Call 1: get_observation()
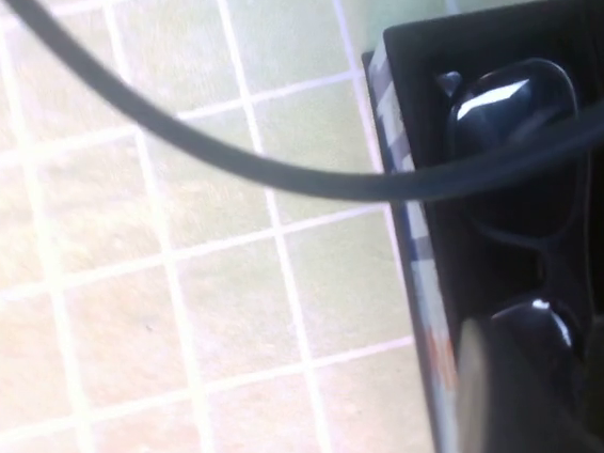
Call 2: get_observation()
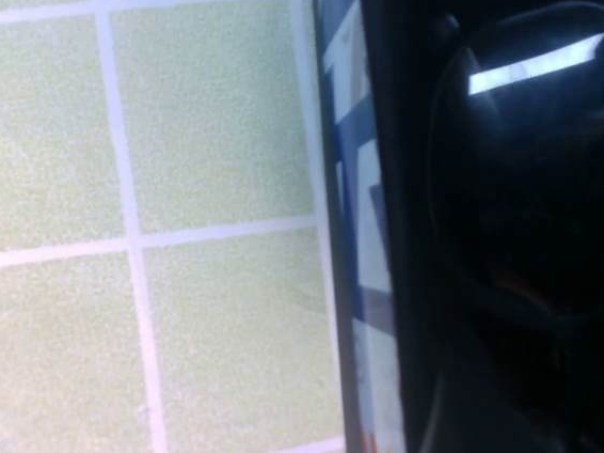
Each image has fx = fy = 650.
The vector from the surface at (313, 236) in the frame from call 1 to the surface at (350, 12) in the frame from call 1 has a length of 8.1 cm.
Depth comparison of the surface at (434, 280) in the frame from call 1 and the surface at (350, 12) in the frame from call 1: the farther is the surface at (350, 12) in the frame from call 1.
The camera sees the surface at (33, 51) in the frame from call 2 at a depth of 13.0 cm.
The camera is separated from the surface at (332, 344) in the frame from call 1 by 21.7 cm.
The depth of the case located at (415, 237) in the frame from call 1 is 20.7 cm.
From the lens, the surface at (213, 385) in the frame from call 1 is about 21.6 cm away.
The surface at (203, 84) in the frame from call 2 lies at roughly 13.3 cm from the camera.
